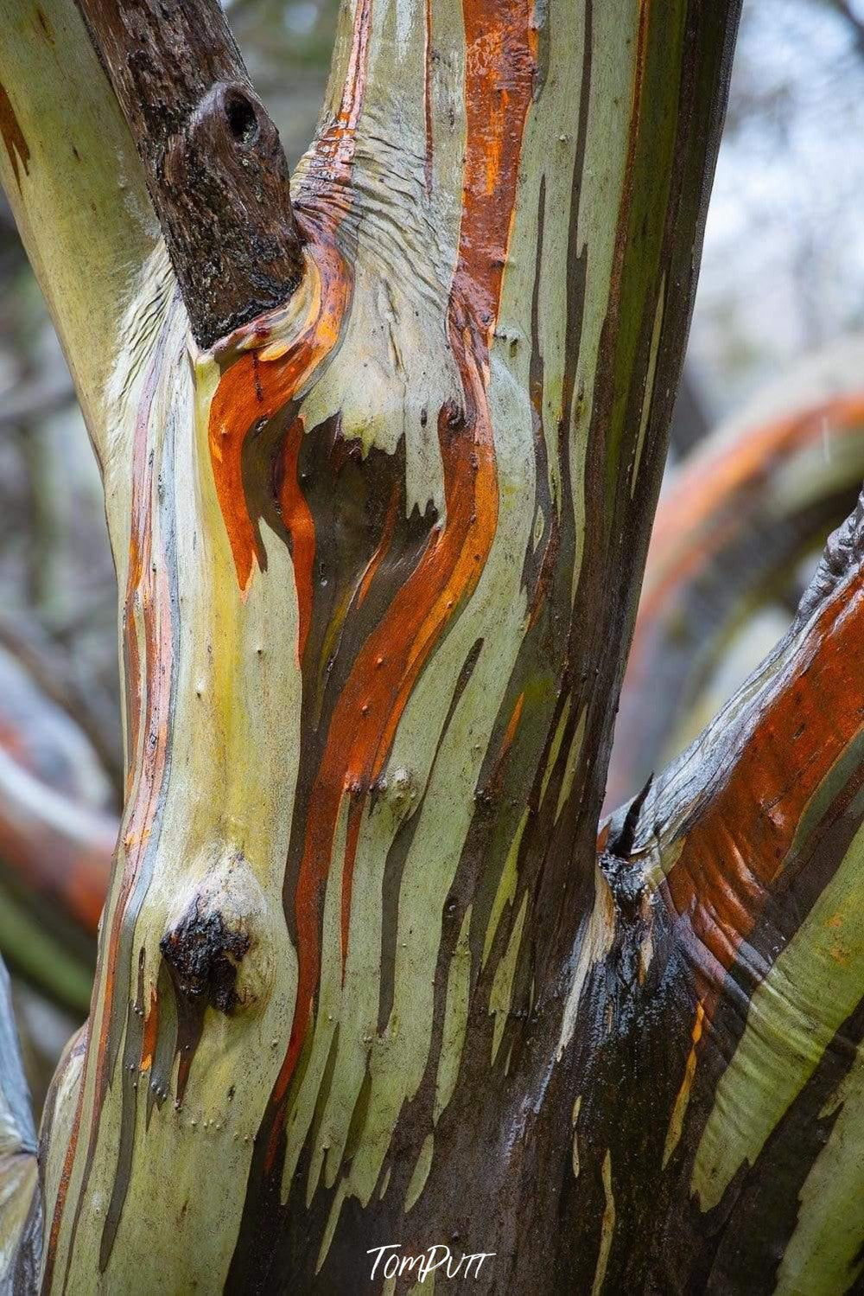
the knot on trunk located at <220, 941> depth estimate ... 117 cm
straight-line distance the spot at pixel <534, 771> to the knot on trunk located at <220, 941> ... 25 cm
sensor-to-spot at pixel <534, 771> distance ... 125 cm
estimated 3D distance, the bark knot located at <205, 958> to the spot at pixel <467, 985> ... 18 cm
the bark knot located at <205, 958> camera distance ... 117 cm
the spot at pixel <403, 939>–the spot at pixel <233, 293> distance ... 45 cm
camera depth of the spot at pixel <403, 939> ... 121 cm
